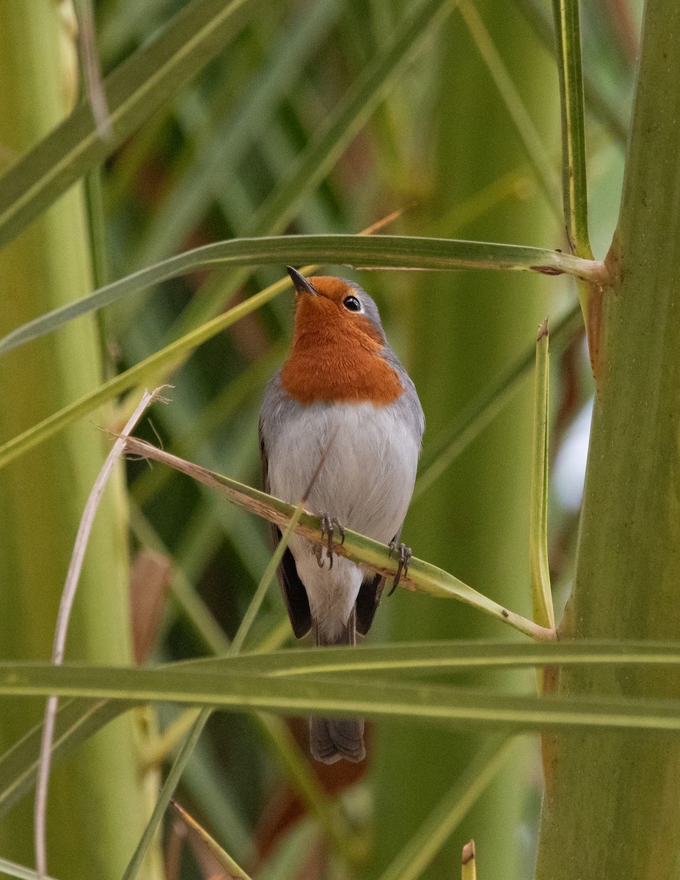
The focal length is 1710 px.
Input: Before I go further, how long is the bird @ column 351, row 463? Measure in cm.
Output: About 13.3 cm.
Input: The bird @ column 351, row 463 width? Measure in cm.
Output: About 4.2 cm.
